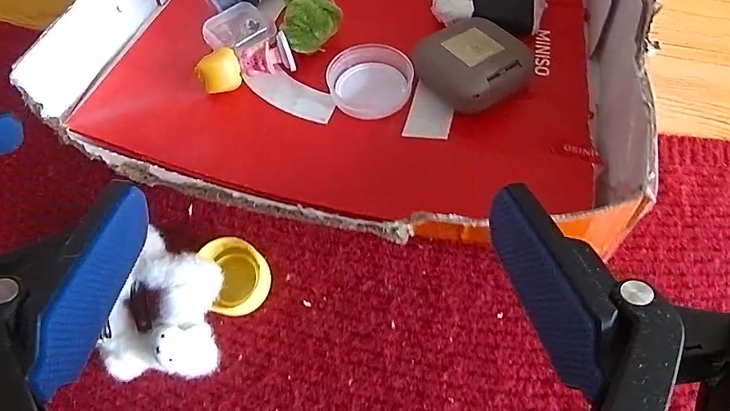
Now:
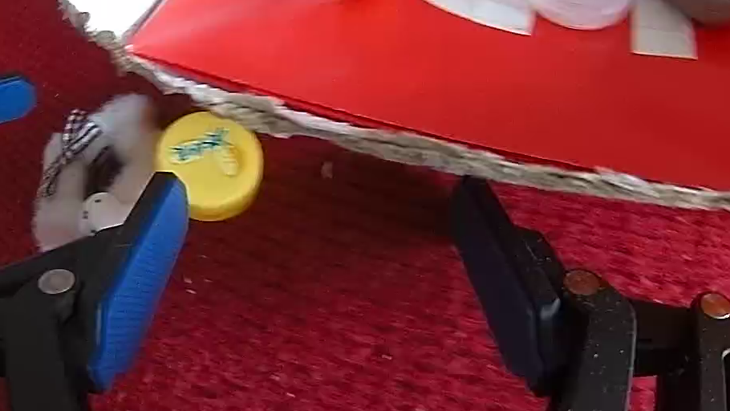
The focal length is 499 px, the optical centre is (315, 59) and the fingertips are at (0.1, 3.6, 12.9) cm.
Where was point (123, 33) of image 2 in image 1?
[63, 114]
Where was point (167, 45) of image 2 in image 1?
[91, 124]
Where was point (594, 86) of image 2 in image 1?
[364, 158]
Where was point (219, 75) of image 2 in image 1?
[124, 146]
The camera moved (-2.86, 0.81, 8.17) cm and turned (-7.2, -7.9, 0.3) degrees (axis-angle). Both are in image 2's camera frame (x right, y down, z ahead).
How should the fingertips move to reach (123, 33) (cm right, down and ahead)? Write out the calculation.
Same point in image 1: (63, 114)
Lens distortion: too large to triangulate
Depth: about 18.7 cm
Right of the camera: about -7.6 cm
Down from the camera: about -1.0 cm
Offset = (right, down, depth) - fingertips = (-7.6, -1.0, 18.7) - (0.1, 3.6, 12.9) = (-7.7, -4.6, 5.8) cm
Between the fingers? no
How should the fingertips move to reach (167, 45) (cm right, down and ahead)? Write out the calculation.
Same point in image 1: (91, 124)
Lens distortion: too large to triangulate
Depth: about 17.8 cm
Right of the camera: about -5.5 cm
Down from the camera: about -0.5 cm
Offset = (right, down, depth) - fingertips = (-5.5, -0.5, 17.8) - (0.1, 3.6, 12.9) = (-5.6, -4.1, 4.9) cm
Between the fingers? no
